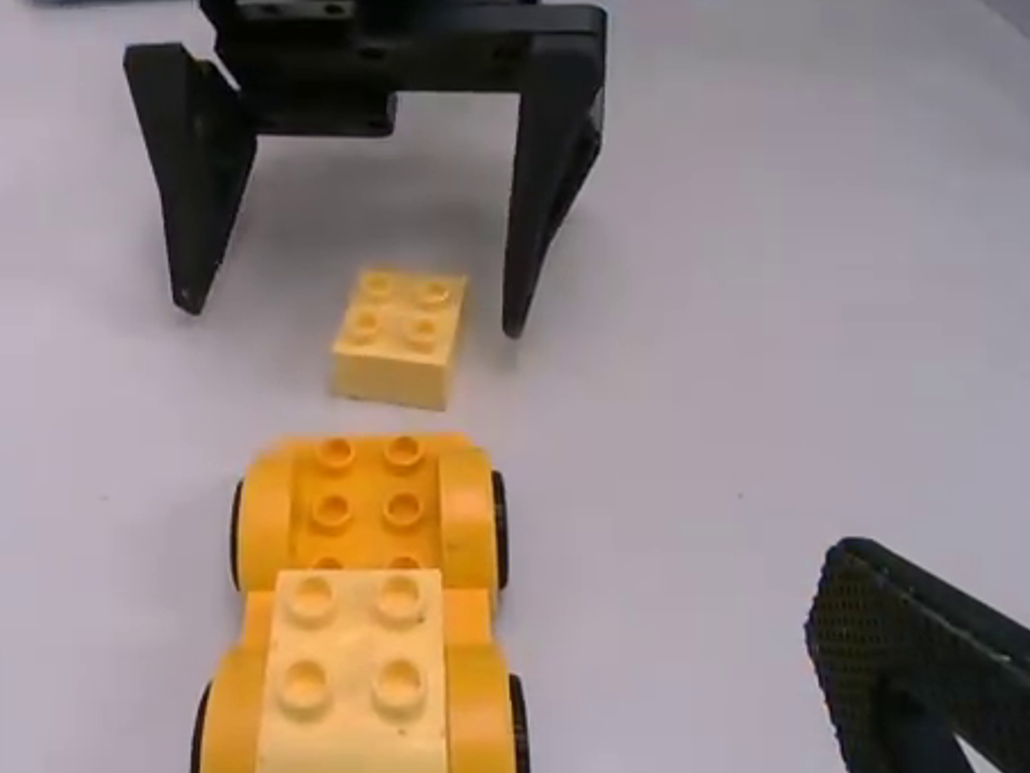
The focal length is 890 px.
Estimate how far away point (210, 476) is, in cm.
23.7
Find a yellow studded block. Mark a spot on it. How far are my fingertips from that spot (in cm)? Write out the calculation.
Where the fingertips would meet: at (388, 594), depth ≈ 9.5 cm
Yellow studded block: at (396, 342), depth ≈ 24.4 cm
Ahead = object depth − fingertip depth = 24.4 − 9.5 = 14.9 cm
Right of the fingertips ≈ 0.3 cm
Down from the fingertips ≈ -1.5 cm
Total distance = √(ahead² + right² + down²) = √(14.9² + 0.3² + (-1.5)²) = 15.0 cm
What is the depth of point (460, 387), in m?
0.256
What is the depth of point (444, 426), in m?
0.245
